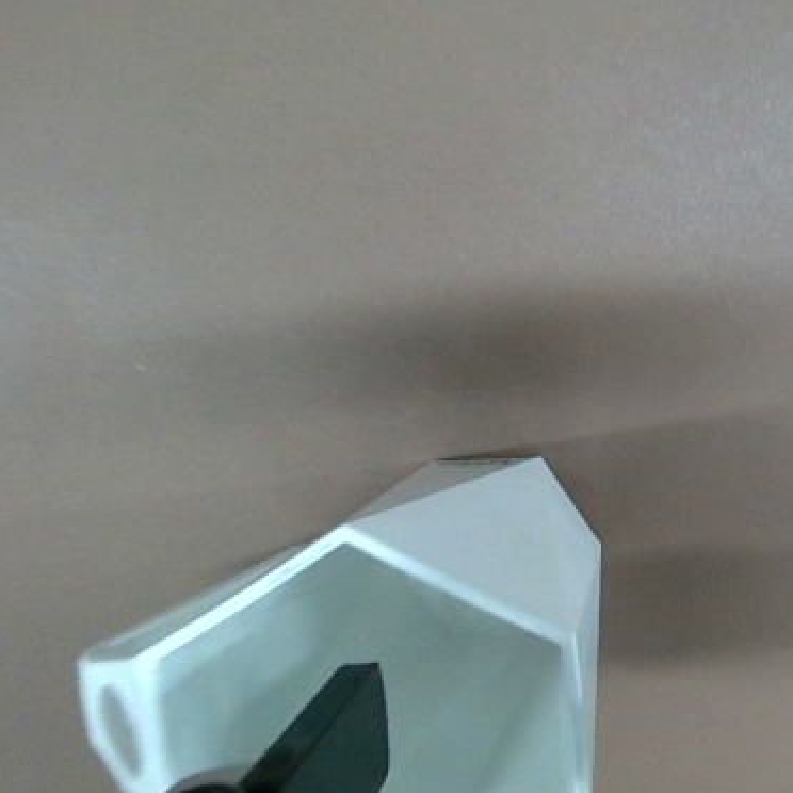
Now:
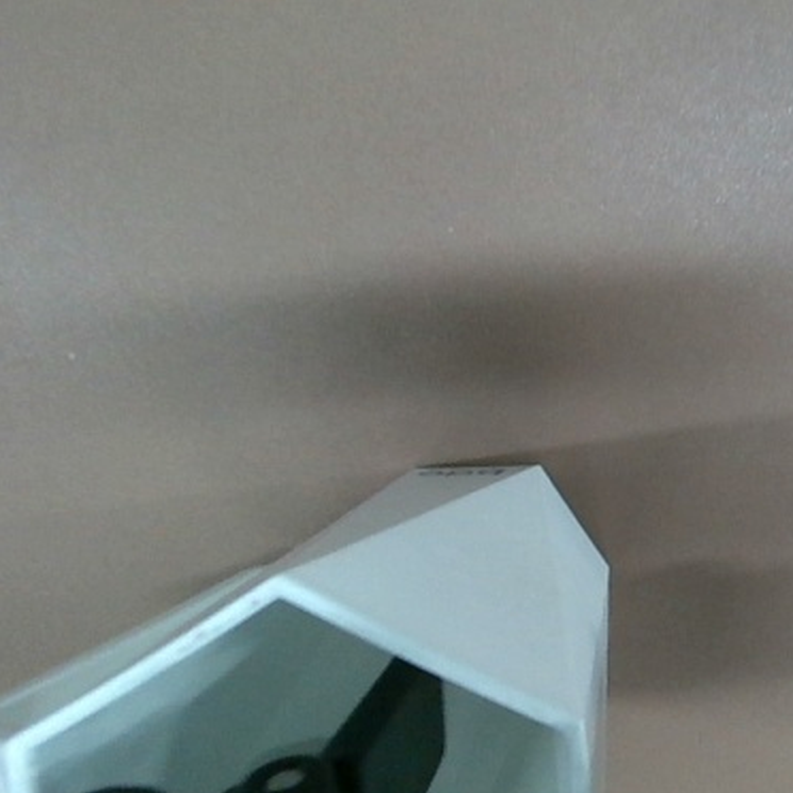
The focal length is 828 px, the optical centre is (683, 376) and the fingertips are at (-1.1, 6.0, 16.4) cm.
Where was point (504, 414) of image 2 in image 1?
[509, 414]
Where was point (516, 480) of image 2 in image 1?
[522, 468]
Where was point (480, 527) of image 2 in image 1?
[494, 501]
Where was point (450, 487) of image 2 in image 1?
[467, 472]
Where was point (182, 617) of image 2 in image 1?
[258, 568]
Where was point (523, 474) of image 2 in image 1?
[527, 463]
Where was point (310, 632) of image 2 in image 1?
[365, 573]
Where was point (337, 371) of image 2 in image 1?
[367, 379]
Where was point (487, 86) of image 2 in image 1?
[493, 135]
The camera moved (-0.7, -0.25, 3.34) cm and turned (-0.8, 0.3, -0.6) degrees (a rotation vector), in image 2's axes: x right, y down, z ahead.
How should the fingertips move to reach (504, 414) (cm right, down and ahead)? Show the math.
Match in image 1: (509, 414)
Lens distortion: small, but the parallax is too slight for a reliable depth
Estimated depth ≈ 20.2 cm
Right of the camera = (x − centre x) × depth / focal length = (504 − 683) × 20.2 / 828 = -4.4 cm
Down from the camera = (y − centre y) × depth / focal length = (414 − 376) × 20.2 / 828 = 0.9 cm
From the fingertips = (right, down, depth) − fingertips = (-4.4, 0.9, 20.2) − (-1.1, 6.0, 16.4) = (-3.3, -5.1, 3.8) cm
Between the fingers? no
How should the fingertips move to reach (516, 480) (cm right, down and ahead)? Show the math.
Match in image 1: (522, 468)
Lens distortion: small
With the camera's turn undone = (522, 468) rotated by (0.8, -0.3, 0.6) degrees = (517, 455)
Disparity in y = 455 − 480 = -25 px
Pixels from centre = 455 − 376 = 79 px
Depth = (focal length × move down − pixels from centre × move ahead) / disparity = (828 × (-0.25) − 79 × 3.34) / (-25) = (-207 − 263.86) / (-25) = -470.86 / (-25) = 18.8 cm
Right of the camera = (x − centre x) × depth / focal length = (516 − 683) × 18.8 / 828 = -3.8 cm
Down from the camera = (y − centre y) × depth / focal length = (480 − 376) × 18.8 / 828 = 2.4 cm
From the fingertips = (right, down, depth) − fingertips = (-3.8, 2.4, 18.8) − (-1.1, 6.0, 16.4) = (-2.7, -3.6, 2.4) cm
Between the fingers? no
